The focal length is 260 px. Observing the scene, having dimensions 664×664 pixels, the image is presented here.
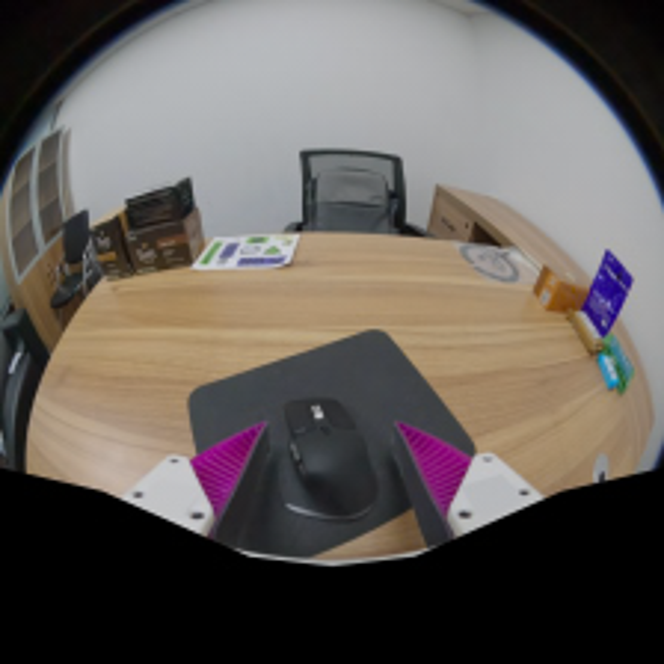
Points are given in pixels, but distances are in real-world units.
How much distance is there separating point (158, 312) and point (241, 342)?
17.5 centimetres

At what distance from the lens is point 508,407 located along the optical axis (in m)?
0.26

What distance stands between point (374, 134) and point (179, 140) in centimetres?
124.3

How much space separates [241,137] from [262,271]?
1.35m

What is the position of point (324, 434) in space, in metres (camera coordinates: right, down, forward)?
(-0.006, 0.080, 0.191)

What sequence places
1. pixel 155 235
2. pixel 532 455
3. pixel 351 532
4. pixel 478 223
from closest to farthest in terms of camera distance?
pixel 351 532 < pixel 532 455 < pixel 155 235 < pixel 478 223

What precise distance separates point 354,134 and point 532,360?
1517 mm

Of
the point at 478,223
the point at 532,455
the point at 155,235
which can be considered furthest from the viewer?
the point at 478,223

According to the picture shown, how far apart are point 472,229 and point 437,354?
83.3 centimetres

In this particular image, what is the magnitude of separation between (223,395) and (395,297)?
0.933 feet

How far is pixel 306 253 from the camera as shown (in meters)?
0.49

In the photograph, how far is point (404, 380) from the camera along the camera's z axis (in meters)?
0.29

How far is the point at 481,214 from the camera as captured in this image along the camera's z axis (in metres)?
0.81

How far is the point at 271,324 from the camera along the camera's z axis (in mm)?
343

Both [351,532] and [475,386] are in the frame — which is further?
[475,386]

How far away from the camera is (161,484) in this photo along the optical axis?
0.07 metres

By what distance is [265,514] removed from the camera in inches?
6.93

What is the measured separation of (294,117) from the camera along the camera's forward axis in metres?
1.10

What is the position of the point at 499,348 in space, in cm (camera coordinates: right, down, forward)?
(24.8, 2.6, 32.7)

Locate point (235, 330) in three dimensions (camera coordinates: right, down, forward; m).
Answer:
(-0.130, -0.001, 0.333)

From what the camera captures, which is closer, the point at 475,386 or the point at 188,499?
the point at 188,499

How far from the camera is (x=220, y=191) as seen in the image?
4.579 feet

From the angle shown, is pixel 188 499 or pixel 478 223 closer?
pixel 188 499
